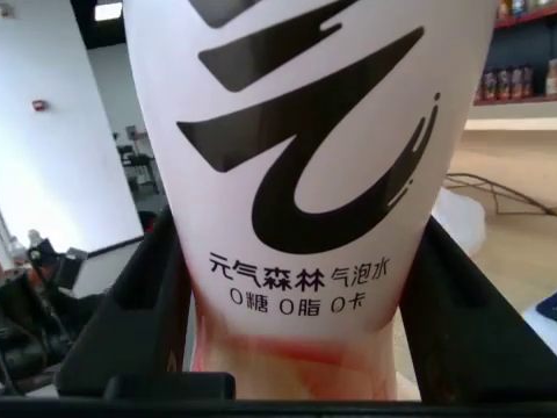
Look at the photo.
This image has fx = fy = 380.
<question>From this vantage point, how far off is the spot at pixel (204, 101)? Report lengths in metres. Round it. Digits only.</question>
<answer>0.06</answer>
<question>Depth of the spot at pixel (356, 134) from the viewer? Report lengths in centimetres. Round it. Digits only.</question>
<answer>6</answer>
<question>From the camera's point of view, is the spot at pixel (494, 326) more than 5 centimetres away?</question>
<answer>yes</answer>
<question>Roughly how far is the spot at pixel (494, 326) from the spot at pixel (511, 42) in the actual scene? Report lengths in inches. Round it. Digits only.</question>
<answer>99</answer>
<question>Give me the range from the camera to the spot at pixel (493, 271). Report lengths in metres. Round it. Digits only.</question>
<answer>0.54</answer>
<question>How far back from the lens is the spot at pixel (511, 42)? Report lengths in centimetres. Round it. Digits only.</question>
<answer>207</answer>
